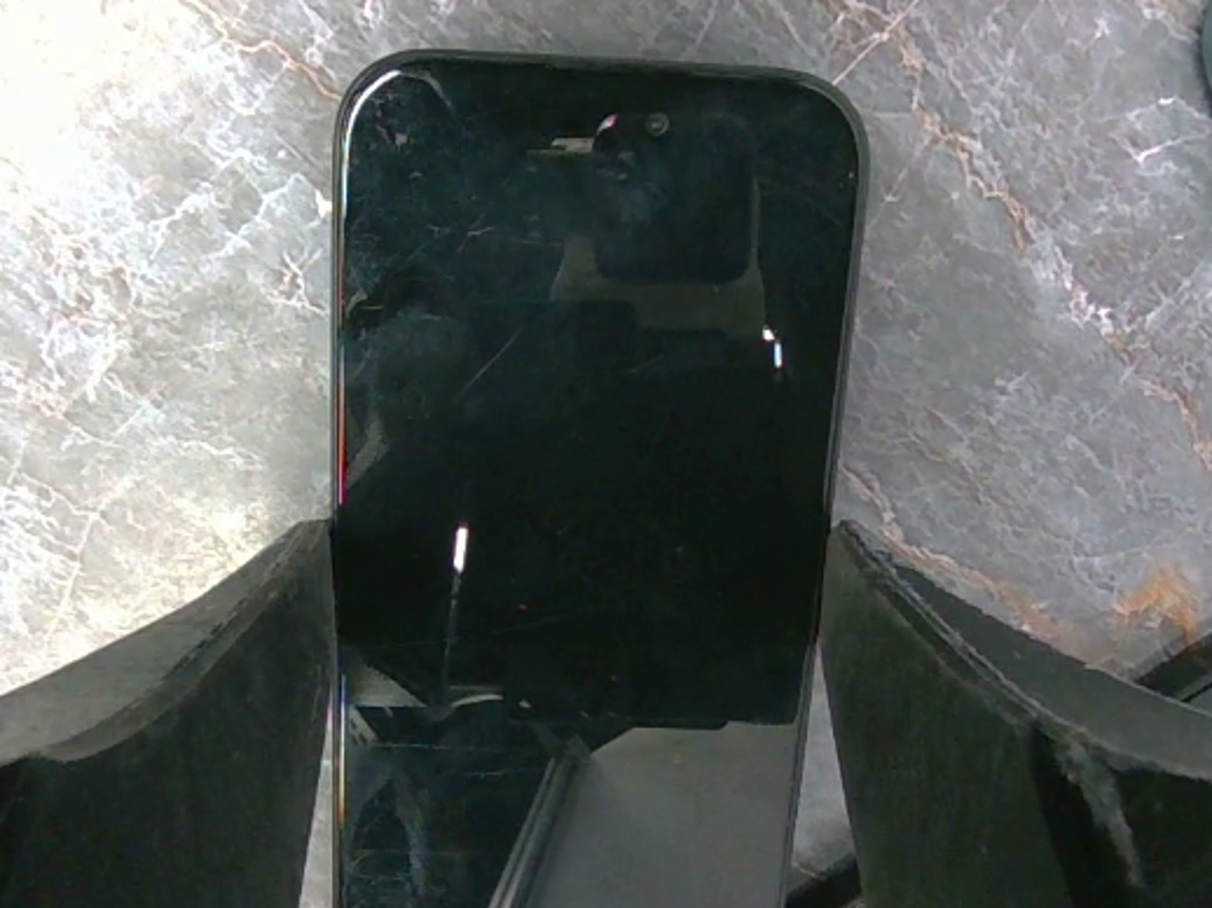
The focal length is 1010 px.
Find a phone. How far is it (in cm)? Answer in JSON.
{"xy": [602, 207], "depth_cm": 13.4}
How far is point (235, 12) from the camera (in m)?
0.137
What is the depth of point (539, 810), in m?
0.155
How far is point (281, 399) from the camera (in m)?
0.149
